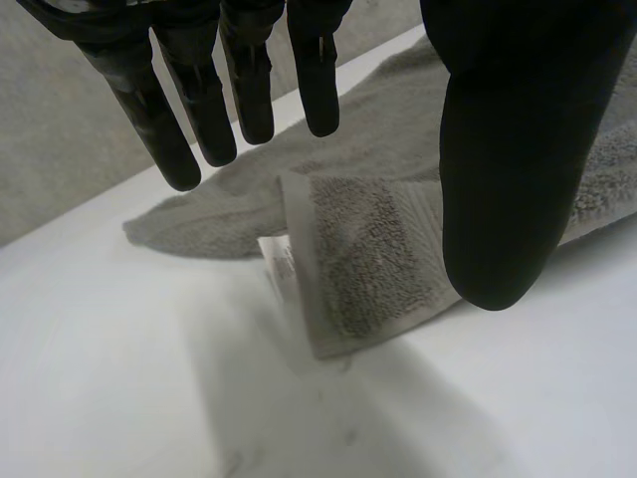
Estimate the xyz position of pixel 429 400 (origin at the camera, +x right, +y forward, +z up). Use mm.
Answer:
(44, 155, -63)

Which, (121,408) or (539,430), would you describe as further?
(121,408)

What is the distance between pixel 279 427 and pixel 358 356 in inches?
1.87

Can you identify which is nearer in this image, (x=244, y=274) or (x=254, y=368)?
(x=254, y=368)

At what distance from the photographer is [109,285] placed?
0.336 metres

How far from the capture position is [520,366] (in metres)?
0.153

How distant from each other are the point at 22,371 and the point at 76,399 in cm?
8.3

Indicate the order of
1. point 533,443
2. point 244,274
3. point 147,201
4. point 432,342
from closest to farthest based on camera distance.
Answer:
point 533,443 → point 432,342 → point 244,274 → point 147,201

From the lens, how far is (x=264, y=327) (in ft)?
0.734

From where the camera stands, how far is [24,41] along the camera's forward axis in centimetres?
51.0

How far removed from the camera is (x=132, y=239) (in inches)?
15.62

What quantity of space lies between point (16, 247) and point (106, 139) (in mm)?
201

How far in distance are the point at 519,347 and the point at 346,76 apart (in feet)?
1.895

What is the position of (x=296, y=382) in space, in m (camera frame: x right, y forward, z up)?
(-0.011, 0.184, -0.066)

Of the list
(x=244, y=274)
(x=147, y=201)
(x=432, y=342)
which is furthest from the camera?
(x=147, y=201)

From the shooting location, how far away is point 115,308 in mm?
300

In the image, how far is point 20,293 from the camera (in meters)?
0.404

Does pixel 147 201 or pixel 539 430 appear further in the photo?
pixel 147 201

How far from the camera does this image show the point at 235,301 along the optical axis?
0.253m

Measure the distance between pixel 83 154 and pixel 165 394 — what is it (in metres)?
0.517

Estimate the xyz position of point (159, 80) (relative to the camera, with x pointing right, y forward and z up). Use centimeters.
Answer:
(-24.5, 59.6, 24.9)

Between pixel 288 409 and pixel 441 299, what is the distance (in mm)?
89

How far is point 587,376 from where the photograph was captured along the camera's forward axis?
0.141 meters
